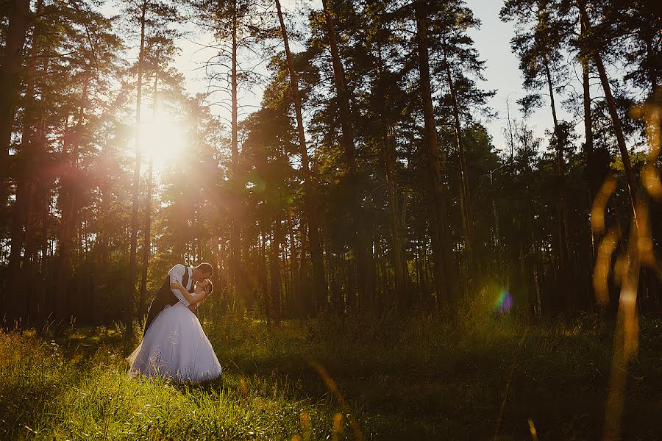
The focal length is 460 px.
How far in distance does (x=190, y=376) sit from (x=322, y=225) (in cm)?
1604

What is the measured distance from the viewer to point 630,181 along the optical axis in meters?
15.0

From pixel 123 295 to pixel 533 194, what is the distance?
1115 inches

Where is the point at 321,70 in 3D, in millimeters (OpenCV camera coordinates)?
(-402, -6550, 20234)

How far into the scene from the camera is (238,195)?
65.3 feet

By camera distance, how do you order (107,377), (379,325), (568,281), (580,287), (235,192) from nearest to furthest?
(107,377), (379,325), (235,192), (568,281), (580,287)

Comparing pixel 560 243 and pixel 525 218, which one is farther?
pixel 525 218

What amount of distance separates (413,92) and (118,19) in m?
15.7

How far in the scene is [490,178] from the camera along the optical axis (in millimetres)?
34406

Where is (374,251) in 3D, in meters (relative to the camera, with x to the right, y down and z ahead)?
(3.43, 2.49, 36.88)

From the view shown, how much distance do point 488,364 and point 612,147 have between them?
17.5m

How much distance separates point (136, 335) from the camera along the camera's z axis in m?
16.8

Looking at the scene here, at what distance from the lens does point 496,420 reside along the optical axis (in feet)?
19.0

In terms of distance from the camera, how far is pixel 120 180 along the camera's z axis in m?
29.0

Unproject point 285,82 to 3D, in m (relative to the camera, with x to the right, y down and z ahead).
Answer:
(-1.79, -5.47, 18.33)

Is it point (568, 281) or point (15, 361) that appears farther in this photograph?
point (568, 281)

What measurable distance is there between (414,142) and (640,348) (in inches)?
502

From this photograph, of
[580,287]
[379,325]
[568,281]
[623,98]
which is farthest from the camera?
[580,287]

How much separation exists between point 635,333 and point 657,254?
42.4 feet

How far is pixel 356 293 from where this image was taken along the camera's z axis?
140 feet

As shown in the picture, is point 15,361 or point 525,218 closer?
point 15,361

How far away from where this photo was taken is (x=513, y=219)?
3359 centimetres

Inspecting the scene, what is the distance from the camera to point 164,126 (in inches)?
966
